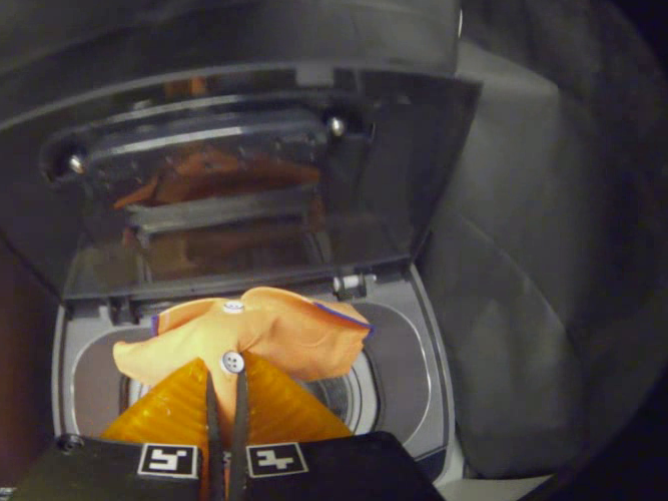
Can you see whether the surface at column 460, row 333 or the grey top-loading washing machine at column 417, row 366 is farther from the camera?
The surface at column 460, row 333.
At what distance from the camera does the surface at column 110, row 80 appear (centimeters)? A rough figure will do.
35 cm.
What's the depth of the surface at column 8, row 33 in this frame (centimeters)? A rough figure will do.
16 cm.
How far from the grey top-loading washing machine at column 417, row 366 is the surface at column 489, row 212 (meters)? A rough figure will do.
0.43 m.
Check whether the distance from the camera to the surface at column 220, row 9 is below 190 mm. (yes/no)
No.
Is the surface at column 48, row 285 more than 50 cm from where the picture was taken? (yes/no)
No.
